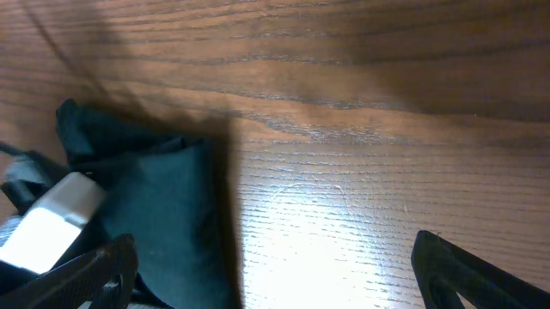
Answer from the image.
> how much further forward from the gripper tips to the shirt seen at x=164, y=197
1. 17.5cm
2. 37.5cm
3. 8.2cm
3. 8.2cm
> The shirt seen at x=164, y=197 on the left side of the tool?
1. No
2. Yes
2. Yes
